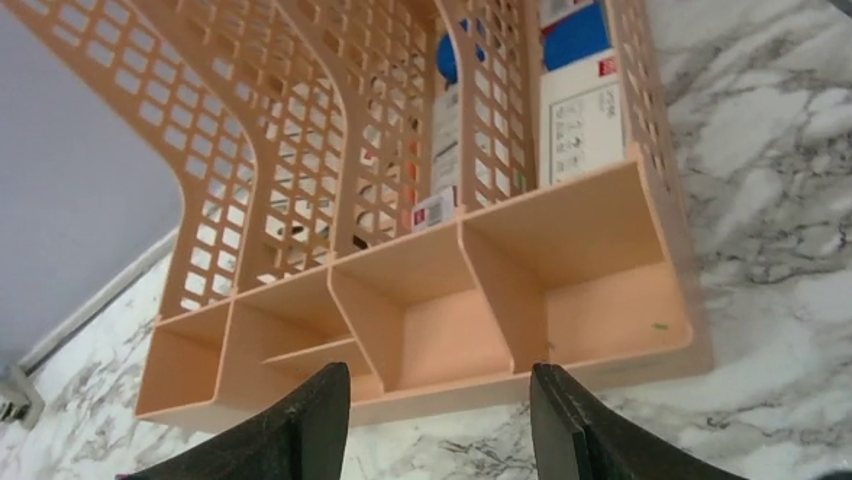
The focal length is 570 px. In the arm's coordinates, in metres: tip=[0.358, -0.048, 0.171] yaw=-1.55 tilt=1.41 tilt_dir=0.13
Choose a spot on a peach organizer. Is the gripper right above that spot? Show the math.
Peach organizer: pixel (278, 77)
Spot straight below the gripper: (632, 474)
Gap right in the image ≈ -0.182 m
Gap up in the image ≈ 0.288 m
Image right, in the arm's axes = (cos(yaw), sin(yaw)) = (cos(-1.55), sin(-1.55)) = (0.021, -1.000)
Image up, in the arm's axes = (-sin(yaw), cos(yaw)) = (1.000, 0.021)
Move = gap right * image right + gap up * image up = -0.182 * (0.021, -1.000) + 0.288 * (1.000, 0.021) = (0.284, 0.188) m
Target = tip + move = (0.358, -0.048) + (0.284, 0.188) = (0.642, 0.140) m
Length of the move = sqrt(0.284^2 + 0.188^2) = 0.341 m
Lined up (within 0.02 m)? 0.341 >= 0.02, so no
